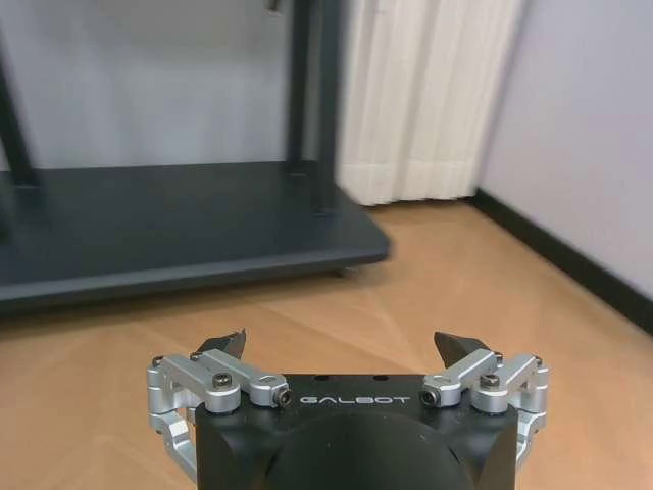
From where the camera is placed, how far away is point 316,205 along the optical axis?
742mm

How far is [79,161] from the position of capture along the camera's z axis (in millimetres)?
864

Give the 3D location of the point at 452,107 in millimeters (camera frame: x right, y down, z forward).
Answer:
(299, -320, 910)

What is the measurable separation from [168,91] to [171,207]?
301 millimetres

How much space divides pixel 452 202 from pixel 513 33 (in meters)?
0.42

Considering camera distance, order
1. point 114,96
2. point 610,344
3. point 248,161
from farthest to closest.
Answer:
point 248,161 → point 114,96 → point 610,344

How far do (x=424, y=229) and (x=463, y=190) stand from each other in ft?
0.60

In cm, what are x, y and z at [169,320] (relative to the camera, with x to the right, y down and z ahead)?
(-22.9, 10.9, 59.7)

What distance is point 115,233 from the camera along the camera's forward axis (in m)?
0.63

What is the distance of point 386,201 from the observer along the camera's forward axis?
0.97 meters

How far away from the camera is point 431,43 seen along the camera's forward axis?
82.2 centimetres

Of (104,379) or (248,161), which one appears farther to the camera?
(248,161)

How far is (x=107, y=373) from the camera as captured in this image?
0.51 metres

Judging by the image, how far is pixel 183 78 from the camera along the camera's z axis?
2.780 feet

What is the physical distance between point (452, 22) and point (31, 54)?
2.711 ft

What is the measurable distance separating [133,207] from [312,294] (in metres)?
0.35

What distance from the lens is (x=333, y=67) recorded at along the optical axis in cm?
65.2

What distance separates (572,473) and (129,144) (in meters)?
0.97

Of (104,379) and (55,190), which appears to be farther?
(55,190)

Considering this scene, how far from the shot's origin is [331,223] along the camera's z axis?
726mm

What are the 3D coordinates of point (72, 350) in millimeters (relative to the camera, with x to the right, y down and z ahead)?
(-332, 138, 527)

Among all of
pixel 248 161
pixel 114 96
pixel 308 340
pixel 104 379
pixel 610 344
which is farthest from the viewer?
pixel 248 161

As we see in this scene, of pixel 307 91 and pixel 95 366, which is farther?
pixel 307 91
